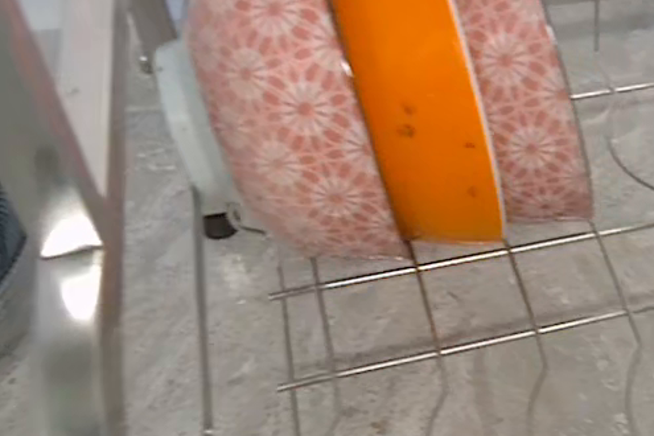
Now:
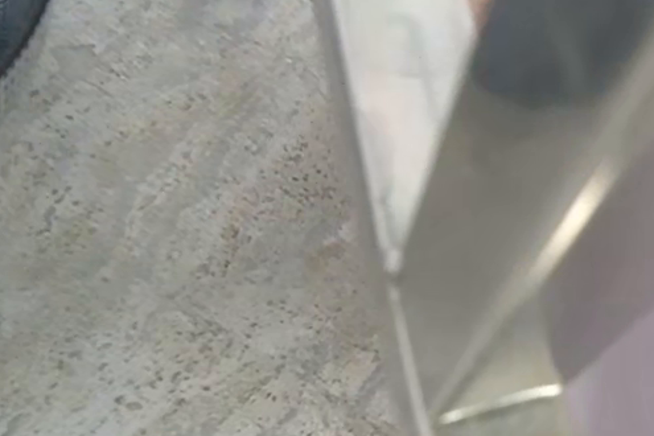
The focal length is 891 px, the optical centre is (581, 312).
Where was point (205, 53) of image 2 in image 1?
[156, 285]
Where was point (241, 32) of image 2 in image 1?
[178, 268]
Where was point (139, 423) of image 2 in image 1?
out of view
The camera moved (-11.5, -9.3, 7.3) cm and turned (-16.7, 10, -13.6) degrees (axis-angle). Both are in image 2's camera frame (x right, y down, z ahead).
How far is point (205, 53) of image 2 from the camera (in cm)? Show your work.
In image 1: (156, 285)
Lens distortion: small, but non-square pixels can throw off triangulation
Estimated depth ≈ 23.3 cm
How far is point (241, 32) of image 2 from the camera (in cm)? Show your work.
In image 1: (178, 268)
Lens distortion: small, but non-square pixels can throw off triangulation
Estimated depth ≈ 23.9 cm
